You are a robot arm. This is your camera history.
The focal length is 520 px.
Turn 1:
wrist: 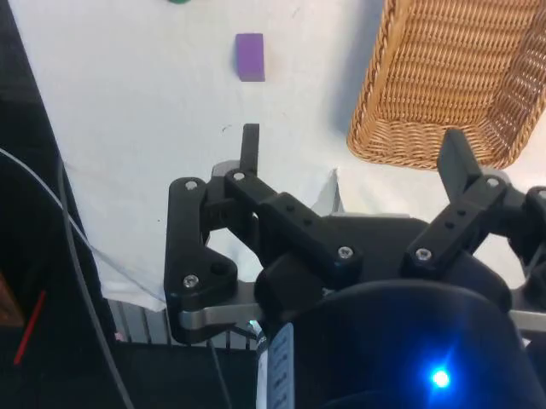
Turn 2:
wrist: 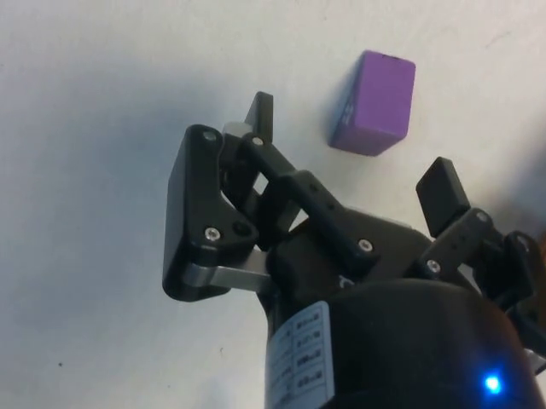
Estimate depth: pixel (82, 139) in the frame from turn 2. 305 mm.
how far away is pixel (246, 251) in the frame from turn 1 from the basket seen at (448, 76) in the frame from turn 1 They're about 403 mm apart.
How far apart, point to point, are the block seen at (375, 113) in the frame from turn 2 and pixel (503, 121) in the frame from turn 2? Close to 84 mm.
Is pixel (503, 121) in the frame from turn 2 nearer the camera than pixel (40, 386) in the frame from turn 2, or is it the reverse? Going with pixel (503, 121) in the frame from turn 2.
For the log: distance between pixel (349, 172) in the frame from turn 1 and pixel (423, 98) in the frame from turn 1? Estimated: 148 mm.
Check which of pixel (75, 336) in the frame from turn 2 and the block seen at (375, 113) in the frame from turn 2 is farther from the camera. Pixel (75, 336) in the frame from turn 2 lies farther out.
